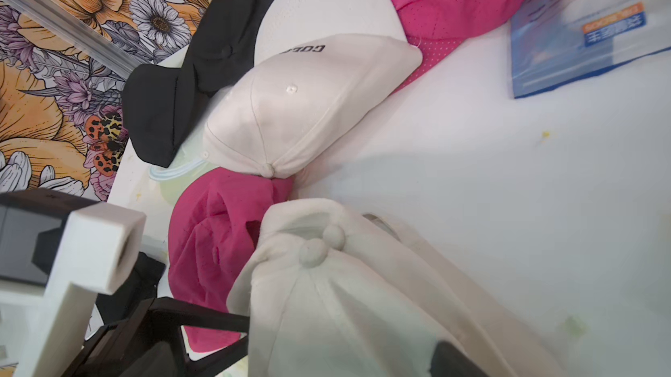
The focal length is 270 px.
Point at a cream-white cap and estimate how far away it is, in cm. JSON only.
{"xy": [305, 95], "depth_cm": 21.9}
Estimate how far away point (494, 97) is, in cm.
20.5
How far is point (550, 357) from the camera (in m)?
0.151
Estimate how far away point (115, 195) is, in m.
0.568
